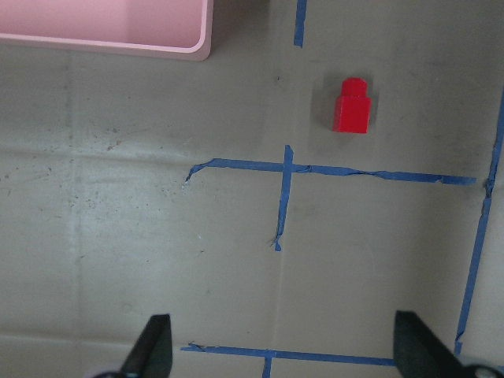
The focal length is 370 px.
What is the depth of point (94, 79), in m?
0.410
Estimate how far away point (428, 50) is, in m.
0.401
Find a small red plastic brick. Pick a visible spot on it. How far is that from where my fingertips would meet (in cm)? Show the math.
Where the fingertips would meet: pixel (280, 320), depth ≈ 16.0 cm
Small red plastic brick: pixel (352, 110), depth ≈ 38.3 cm
Forward = object depth - fingertip depth = 38.3 - 16.0 = 22.3 cm
Right of the fingertips ≈ 9.1 cm
Down from the fingertips ≈ -14.0 cm
Total distance = √(forward² + right² + down²) = √(22.3² + 9.1² + (-14.0)²) = 27.9 cm
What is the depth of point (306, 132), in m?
0.419
